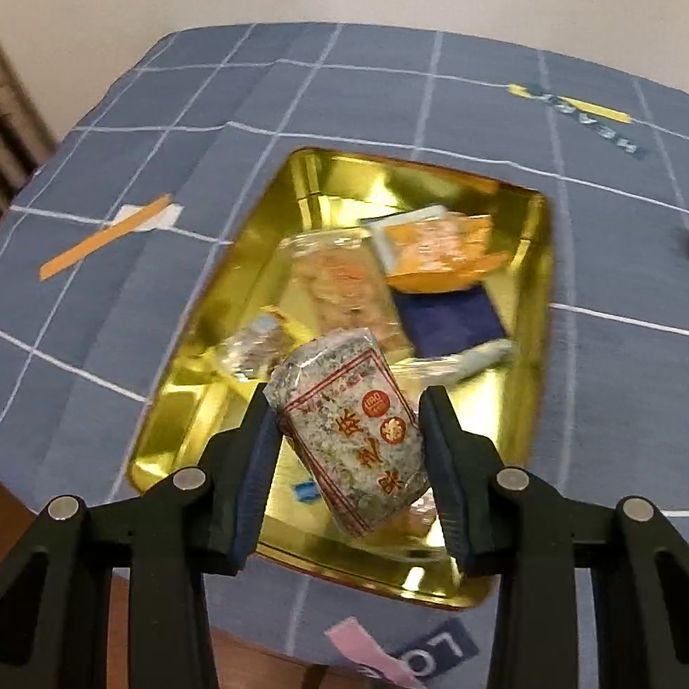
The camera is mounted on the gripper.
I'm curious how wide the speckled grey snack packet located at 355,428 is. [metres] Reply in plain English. For the speckled grey snack packet located at 355,428, the width is 0.034 metres.
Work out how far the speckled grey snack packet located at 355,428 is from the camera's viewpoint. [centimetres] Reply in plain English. Measured from the camera, the speckled grey snack packet located at 355,428 is 11.4 centimetres away.
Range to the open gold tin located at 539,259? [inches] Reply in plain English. The distance from the camera to the open gold tin located at 539,259 is 9.6 inches.
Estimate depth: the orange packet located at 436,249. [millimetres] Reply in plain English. The orange packet located at 436,249 sits 234 millimetres from the camera.
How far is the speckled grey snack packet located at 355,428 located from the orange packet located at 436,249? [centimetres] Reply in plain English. distance from the speckled grey snack packet located at 355,428 to the orange packet located at 436,249 is roughly 14.2 centimetres
